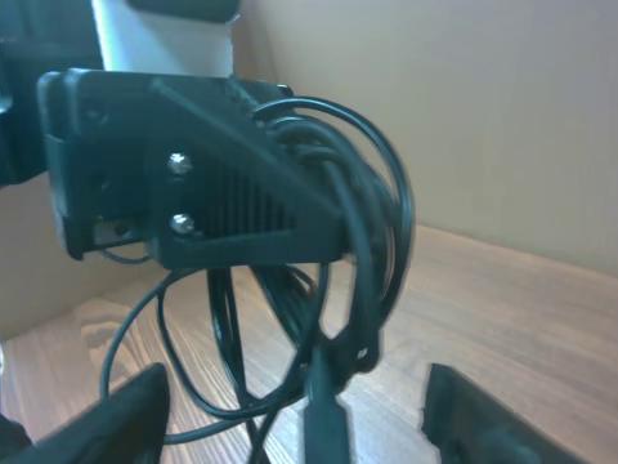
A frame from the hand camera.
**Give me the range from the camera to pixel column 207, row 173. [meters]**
Approximately 0.127 m.

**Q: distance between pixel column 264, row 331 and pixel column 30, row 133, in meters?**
Approximately 0.526 m.

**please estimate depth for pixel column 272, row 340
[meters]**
Approximately 0.643 m.

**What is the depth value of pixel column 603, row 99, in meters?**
Approximately 0.534 m.

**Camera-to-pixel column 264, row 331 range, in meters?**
Approximately 0.668 m.

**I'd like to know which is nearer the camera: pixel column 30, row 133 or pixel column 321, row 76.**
Pixel column 30, row 133.

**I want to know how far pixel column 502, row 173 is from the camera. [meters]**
Approximately 0.686 m.

